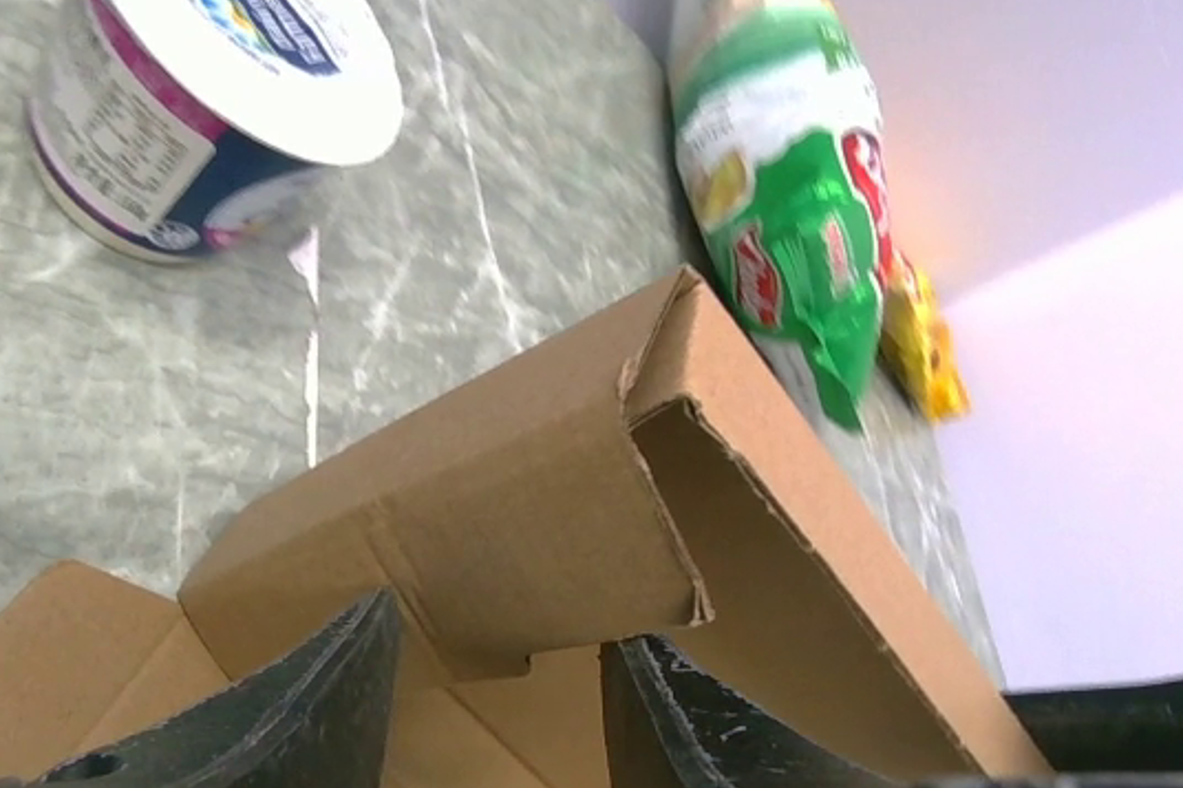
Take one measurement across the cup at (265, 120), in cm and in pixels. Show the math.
Actual size ≈ 8.2 cm
Edge pixels: (27, 120), (400, 120)
Size in pixels = 400 − 27 = 373 px
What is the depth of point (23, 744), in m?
0.16
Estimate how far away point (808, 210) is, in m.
0.37
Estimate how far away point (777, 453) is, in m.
0.12
